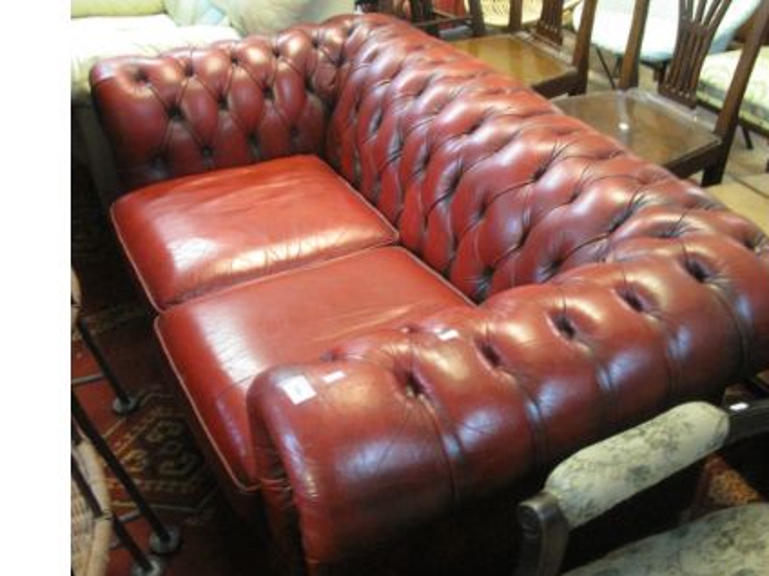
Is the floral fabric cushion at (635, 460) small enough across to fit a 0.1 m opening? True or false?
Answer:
True
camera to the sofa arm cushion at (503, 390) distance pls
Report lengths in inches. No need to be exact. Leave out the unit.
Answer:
52
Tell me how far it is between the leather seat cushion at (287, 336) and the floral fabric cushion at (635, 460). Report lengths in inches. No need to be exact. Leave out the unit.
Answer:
30
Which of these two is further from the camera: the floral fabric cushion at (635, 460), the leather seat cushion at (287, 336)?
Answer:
leather seat cushion
